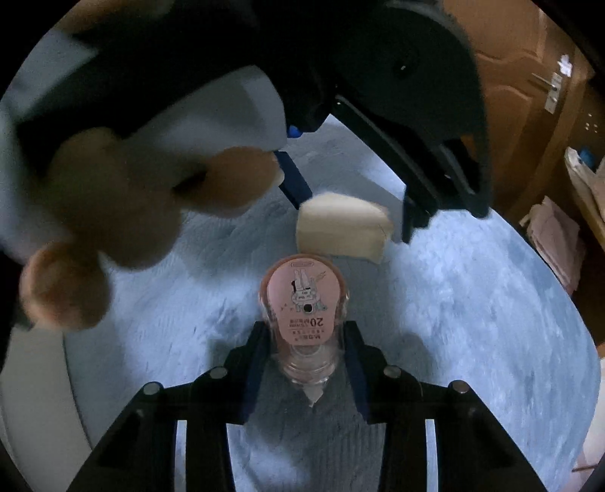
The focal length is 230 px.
### In this photo, does pixel (245, 397) lie less than 4.2 in from the point the shot was taken from? (Y/N)
Y

### Is pixel (451, 251) in front of pixel (437, 210), as seen from the camera? (Y/N)
N

### depth check: pixel (442, 379) vs pixel (241, 279), which is farther
pixel (241, 279)

### What depth does the camera see pixel (354, 289) at?
5.5 in

### From pixel (241, 279), how far is pixel (442, 379)?
5.4 in

### Say how far pixel (437, 210) is from pixel (405, 257).
2.5 in

### I'm wondering how far pixel (451, 251) is from pixel (354, 289).
3.4 in

